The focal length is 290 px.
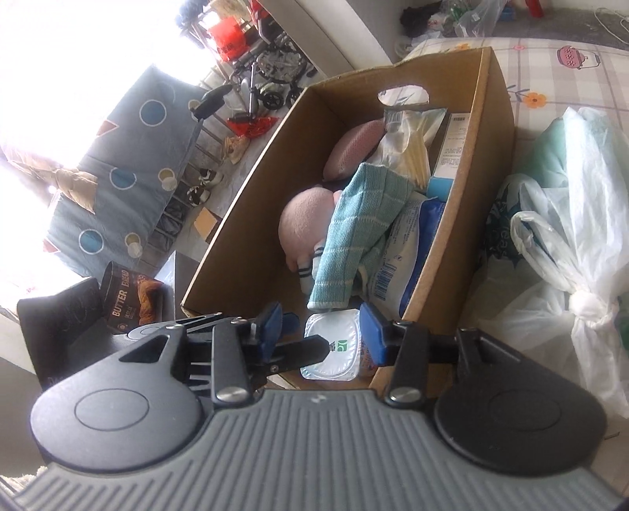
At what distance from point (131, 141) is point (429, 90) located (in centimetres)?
221.4

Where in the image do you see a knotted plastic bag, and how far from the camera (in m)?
(570, 256), 0.130 m

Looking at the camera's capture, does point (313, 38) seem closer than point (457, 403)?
No

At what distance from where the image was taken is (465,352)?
70mm

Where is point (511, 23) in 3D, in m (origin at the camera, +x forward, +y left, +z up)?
(0.959, -1.002, 1.125)

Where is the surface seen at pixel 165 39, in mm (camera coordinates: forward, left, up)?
(1753, 1246, 1640)

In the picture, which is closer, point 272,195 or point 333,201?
point 333,201

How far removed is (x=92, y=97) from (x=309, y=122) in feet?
7.44

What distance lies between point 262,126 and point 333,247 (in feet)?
6.50

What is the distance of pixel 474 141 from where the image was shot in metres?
0.19

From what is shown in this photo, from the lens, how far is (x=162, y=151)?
198.5cm

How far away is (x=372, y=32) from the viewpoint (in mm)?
1251

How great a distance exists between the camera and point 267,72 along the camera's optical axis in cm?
159.9

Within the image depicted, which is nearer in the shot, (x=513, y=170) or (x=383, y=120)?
(x=513, y=170)

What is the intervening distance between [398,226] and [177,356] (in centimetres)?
25.2

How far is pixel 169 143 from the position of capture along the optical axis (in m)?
2.00

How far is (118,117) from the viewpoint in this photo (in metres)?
1.69

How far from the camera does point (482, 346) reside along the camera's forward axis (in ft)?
0.24

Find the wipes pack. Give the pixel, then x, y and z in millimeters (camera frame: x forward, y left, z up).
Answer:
[397, 265], at (263, -72, -23)

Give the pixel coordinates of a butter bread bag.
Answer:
(126, 295)
